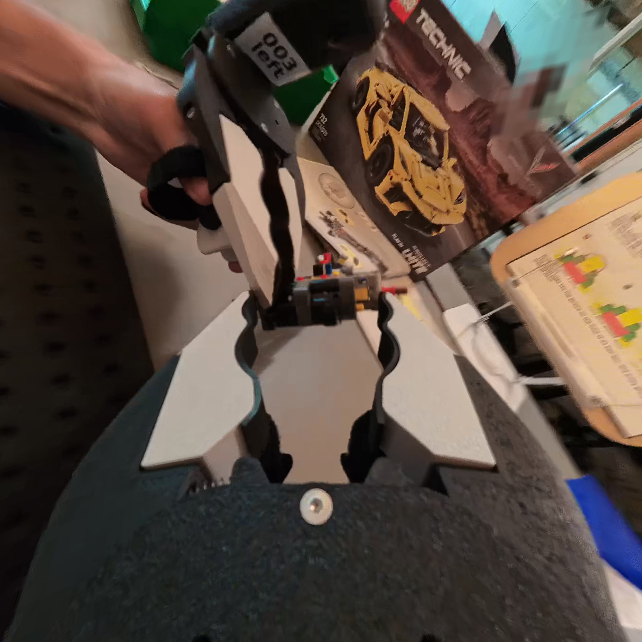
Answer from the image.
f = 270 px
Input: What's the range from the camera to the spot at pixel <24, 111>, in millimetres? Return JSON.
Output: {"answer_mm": 218}
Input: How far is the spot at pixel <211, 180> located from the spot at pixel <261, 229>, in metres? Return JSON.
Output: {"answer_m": 0.034}
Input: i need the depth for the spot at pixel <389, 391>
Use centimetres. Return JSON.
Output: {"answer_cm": 7.8}
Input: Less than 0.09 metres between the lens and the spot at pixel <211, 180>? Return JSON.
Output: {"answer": false}
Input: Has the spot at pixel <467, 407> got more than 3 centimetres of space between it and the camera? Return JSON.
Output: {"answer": true}
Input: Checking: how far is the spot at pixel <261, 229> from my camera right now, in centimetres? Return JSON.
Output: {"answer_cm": 14.1}
